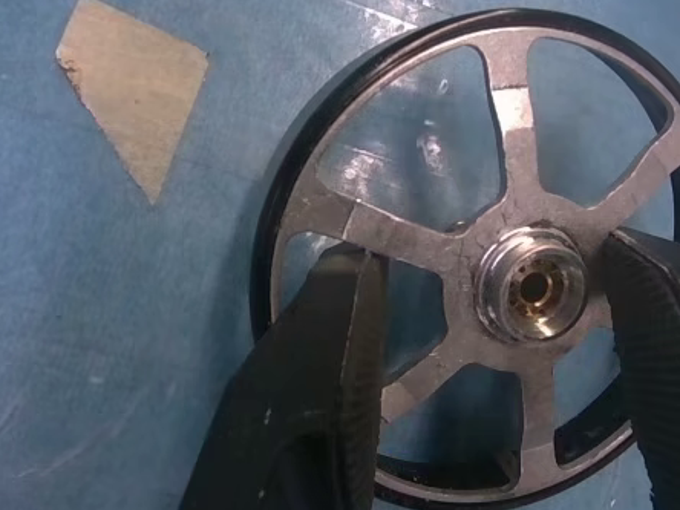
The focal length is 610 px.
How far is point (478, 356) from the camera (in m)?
0.101
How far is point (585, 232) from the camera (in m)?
0.102
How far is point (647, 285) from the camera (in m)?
0.083
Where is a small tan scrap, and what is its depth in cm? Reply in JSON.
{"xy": [130, 101], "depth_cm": 10.5}
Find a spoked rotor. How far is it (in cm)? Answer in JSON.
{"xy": [513, 117], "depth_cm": 9.9}
